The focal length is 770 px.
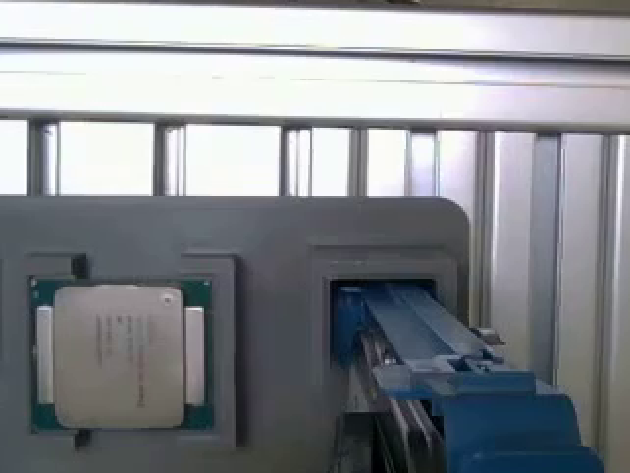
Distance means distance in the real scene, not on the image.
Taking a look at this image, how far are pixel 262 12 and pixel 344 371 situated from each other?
0.114m

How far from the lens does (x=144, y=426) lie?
0.232 metres

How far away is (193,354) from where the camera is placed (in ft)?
0.751

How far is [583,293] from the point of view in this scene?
0.243 metres

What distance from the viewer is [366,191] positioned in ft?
0.798

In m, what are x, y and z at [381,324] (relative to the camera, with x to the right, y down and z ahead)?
(0.015, 0.020, 0.175)

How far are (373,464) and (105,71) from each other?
16.6cm

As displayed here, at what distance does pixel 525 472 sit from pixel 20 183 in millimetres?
196

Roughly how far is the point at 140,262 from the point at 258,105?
0.198 ft

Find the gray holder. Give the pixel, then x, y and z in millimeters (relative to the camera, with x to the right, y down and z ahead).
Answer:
(271, 315), at (-13, 24, 239)

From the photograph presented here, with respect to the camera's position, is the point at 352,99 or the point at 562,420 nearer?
the point at 562,420

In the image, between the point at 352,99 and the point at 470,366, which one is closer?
the point at 470,366

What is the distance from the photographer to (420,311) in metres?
0.180

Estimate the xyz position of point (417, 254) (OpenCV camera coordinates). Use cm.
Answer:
(3.1, 0.5, 23.2)

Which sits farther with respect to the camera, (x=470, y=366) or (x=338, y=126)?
(x=338, y=126)

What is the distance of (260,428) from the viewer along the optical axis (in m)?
0.242

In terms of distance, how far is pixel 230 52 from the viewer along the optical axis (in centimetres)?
24.2

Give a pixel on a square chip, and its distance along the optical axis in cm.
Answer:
(118,356), 22.9 cm

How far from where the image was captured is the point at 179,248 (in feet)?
0.781
